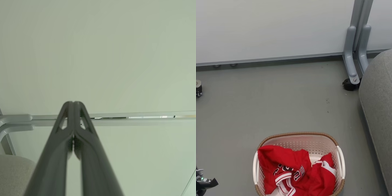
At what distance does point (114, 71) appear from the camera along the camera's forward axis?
77.2 centimetres

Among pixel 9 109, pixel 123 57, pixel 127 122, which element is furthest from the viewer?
pixel 127 122

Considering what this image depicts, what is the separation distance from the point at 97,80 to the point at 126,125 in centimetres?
31.6

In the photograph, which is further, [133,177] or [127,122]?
[133,177]

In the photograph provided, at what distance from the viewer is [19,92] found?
78.5 cm

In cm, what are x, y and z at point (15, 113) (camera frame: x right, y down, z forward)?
(-42.1, 8.3, 85.5)

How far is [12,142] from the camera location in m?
0.96

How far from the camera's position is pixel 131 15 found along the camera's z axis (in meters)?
0.65

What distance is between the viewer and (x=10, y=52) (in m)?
0.68

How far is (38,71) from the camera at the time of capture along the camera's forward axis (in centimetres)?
73.9

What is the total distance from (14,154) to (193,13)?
43.87 inches

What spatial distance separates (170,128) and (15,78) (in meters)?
0.82

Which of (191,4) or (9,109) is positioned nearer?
(191,4)

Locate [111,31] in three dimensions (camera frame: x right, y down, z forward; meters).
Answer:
(0.050, -0.253, 0.675)

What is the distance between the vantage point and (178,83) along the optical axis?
0.83 metres

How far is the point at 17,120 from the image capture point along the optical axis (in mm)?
858

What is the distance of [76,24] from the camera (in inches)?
25.49

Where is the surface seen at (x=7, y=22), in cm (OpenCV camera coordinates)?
(-33.8, -28.8, 61.3)

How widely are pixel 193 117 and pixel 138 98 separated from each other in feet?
1.09

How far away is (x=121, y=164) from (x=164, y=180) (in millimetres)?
353

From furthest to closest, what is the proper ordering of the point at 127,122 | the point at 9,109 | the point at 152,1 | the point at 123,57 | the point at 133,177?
the point at 133,177 > the point at 127,122 > the point at 9,109 > the point at 123,57 > the point at 152,1

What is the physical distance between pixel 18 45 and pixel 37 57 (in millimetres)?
87

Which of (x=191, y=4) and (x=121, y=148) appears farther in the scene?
(x=121, y=148)
